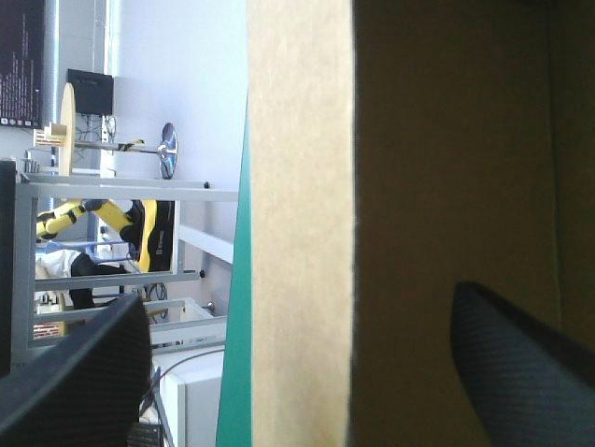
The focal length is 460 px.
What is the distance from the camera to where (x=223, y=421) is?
0.66 m

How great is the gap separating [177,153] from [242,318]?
2.67 m

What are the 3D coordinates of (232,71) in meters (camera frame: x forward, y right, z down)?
(2.404, -0.345, -0.803)

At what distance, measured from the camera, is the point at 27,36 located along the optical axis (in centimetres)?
423.3

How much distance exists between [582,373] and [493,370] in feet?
0.08

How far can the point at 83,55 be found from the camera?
4482mm

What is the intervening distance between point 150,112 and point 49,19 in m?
1.69

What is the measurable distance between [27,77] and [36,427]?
5.16m

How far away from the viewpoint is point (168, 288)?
3216 mm

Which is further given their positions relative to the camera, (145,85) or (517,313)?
(145,85)

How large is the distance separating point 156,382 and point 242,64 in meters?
1.53

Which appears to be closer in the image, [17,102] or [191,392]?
[191,392]

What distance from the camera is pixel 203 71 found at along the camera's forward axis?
2.73 m

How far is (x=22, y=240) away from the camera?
1.42 metres

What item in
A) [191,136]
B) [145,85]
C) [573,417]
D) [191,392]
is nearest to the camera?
[573,417]

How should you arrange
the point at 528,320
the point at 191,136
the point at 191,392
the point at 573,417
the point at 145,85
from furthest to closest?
the point at 145,85
the point at 191,136
the point at 191,392
the point at 528,320
the point at 573,417

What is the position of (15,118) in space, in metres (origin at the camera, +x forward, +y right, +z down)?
(4.366, -2.678, -1.002)

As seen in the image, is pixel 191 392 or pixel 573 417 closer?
pixel 573 417

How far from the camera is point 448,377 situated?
0.14m

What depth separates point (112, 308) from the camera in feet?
0.35

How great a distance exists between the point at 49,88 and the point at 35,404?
5.14 meters

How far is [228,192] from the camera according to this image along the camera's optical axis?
6.140 ft

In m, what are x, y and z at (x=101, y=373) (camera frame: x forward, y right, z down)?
(0.095, -0.039, 0.030)
